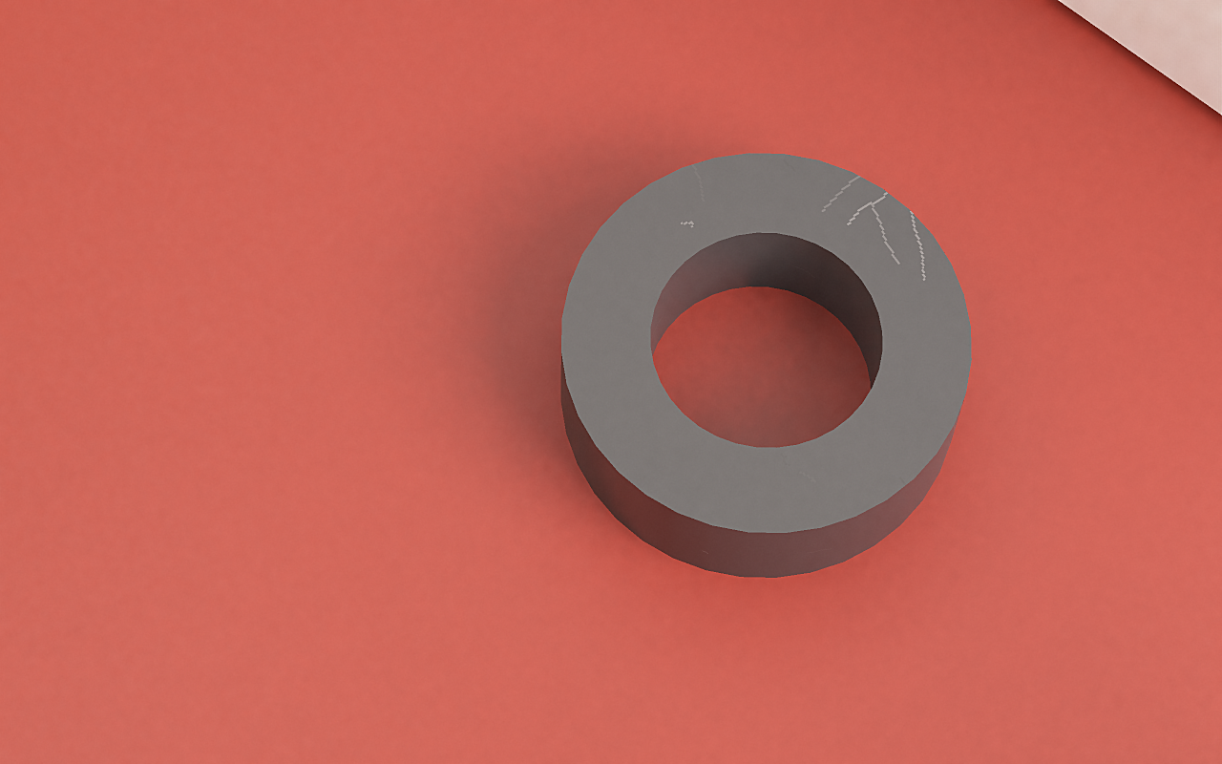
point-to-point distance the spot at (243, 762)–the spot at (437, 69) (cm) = 10.9
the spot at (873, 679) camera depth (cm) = 47.1
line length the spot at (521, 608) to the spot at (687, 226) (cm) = 5.8
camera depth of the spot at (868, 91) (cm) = 50.4
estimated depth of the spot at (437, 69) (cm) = 50.4
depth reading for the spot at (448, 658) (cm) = 47.1
